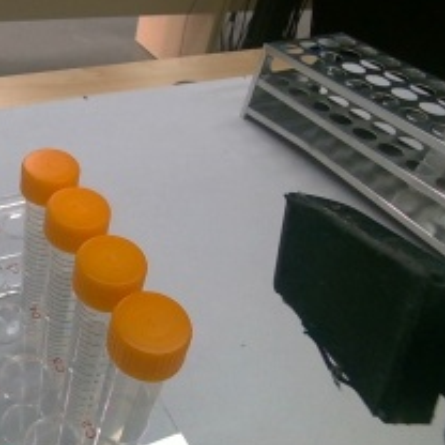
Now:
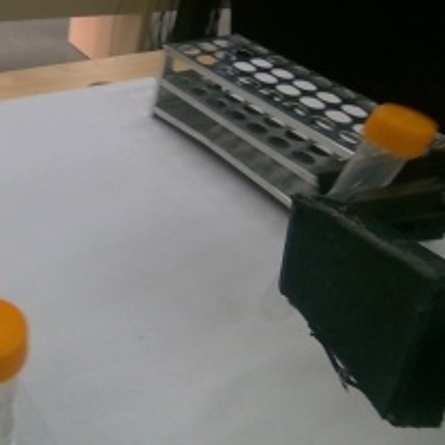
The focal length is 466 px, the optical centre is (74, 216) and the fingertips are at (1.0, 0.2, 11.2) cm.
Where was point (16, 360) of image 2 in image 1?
[179, 358]
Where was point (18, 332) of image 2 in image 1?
[183, 329]
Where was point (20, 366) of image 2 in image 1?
[181, 365]
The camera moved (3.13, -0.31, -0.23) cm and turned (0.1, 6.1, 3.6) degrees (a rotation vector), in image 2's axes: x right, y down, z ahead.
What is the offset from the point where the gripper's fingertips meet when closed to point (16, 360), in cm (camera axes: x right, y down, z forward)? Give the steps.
Match in image 1: (179, 358)
Lens distortion: small
Corrected for the turn = (179, 358) rotated by (-0.1, -6.1, -3.6) degrees = (136, 351)
Disparity in x = 136 - 16 = 120 px
Pixels from centre = 136 - 74 = 62 px
Depth = (focal length * move right - pixels from centre * move ahead) / disparity = (466 * 3.13 - 62 * (-0.23)) / 120 = (1458.58 - (-14.26)) / 120 = 1472.84 / 120 = 12.3 cm
Right of the camera = (x - centre x) * depth / focal length = (16 - 74) * 12.3 / 466 = -1.5 cm
Down from the camera = (y - centre y) * depth / focal length = (360 - 216) * 12.3 / 466 = 3.8 cm
From the fingertips = (right, down, depth) - fingertips = (-1.5, 3.8, 12.3) - (1.0, 0.2, 11.2) = (-2.5, 3.6, 1.1) cm
Would closing now pinch that exact spot? no
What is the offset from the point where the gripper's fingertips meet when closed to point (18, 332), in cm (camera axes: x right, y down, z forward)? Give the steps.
Match in image 1: (183, 329)
Lens distortion: small
Corrected for the turn = (183, 329) rotated by (-0.1, -6.1, -3.6) degrees = (139, 322)
Disparity in x = 139 - 18 = 121 px
Pixels from centre = 139 - 74 = 65 px
Depth = (focal length * move right - pixels from centre * move ahead) / disparity = (466 * 3.13 - 65 * (-0.23)) / 121 = (1458.58 - (-14.95)) / 121 = 1473.53 / 121 = 12.2 cm
Right of the camera = (x - centre x) * depth / focal length = (18 - 74) * 12.2 / 466 = -1.5 cm
Down from the camera = (y - centre y) * depth / focal length = (332 - 216) * 12.2 / 466 = 3.0 cm
From the fingertips = (right, down, depth) - fingertips = (-1.5, 3.0, 12.2) - (1.0, 0.2, 11.2) = (-2.5, 2.8, 1.0) cm
Would closing now pinch that exact spot? no
